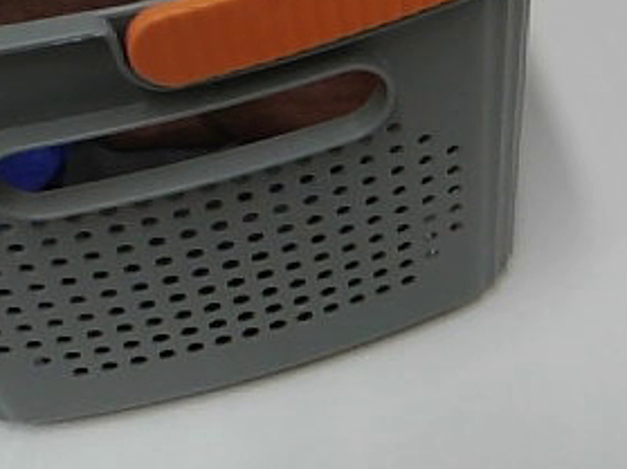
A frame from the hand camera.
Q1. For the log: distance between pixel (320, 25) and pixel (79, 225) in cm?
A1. roughly 10.3 centimetres

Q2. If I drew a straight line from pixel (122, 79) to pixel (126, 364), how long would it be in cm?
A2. It's about 14.1 centimetres.

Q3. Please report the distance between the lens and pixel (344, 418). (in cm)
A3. Around 42.4 centimetres.

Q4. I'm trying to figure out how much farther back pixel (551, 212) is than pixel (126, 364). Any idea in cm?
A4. My estimate is 7.4 centimetres.

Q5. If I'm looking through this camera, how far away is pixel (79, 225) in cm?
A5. I'd estimate 34.4 centimetres.

